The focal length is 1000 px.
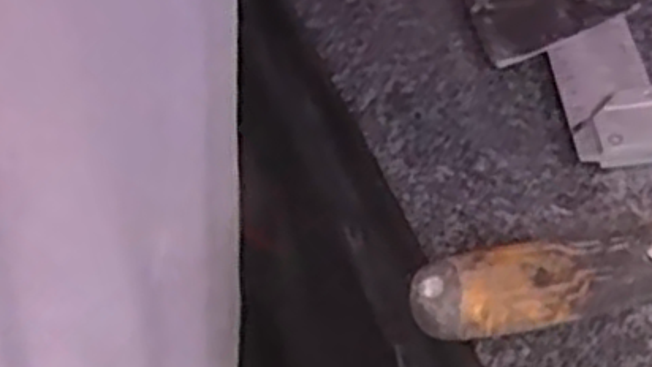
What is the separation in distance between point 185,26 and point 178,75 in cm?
1.3

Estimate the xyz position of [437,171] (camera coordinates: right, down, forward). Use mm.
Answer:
(45, -5, 406)

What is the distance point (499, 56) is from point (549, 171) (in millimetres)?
70

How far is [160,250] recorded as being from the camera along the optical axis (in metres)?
0.289

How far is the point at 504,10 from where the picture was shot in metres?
0.461

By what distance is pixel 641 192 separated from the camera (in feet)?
1.276

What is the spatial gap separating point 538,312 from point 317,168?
0.681 feet

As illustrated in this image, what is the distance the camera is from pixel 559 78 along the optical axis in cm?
42.8

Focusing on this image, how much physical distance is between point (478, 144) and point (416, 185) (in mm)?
34

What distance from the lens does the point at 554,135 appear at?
0.412m

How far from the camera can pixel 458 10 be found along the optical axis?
472mm

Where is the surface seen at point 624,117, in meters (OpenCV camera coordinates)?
(0.122, -0.027, 0.399)

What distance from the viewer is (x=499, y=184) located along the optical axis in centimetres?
39.8

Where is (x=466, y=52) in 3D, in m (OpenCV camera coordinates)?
(0.064, -0.059, 0.452)

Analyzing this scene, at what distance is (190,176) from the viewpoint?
28.4 centimetres

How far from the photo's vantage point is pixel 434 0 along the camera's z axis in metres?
0.481
